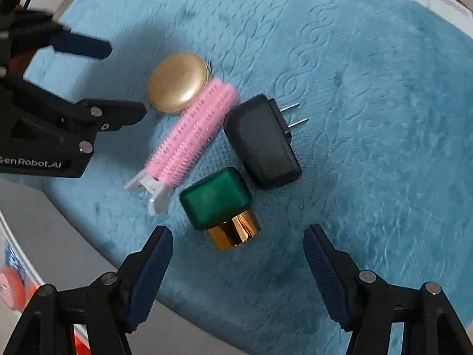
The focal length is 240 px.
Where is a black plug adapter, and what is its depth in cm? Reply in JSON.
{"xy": [258, 132], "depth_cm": 14.4}
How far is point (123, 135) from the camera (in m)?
0.19
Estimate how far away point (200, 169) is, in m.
0.17
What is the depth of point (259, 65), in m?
0.18
